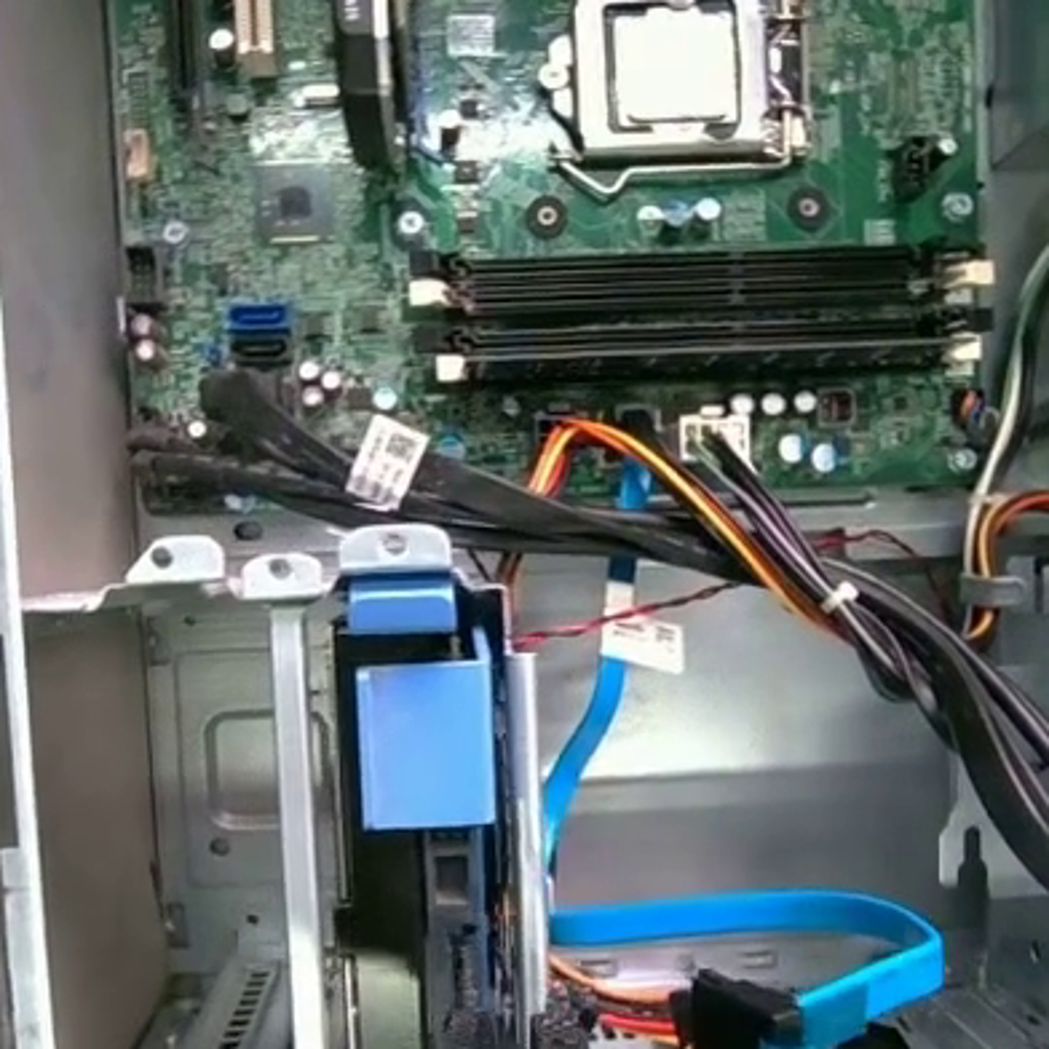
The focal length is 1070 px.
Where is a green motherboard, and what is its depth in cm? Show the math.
Location: (252, 204)
Opposite edges: (124, 238), (978, 238)
Size in the image = 978 - 124 = 854 px
Real size ≈ 24.2 cm
Depth = focal length · real size / size in the image = 1070 · 24.2 / 854 = 30.3 cm
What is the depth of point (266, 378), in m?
0.271
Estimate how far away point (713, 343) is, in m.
0.297
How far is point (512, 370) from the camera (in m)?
0.284
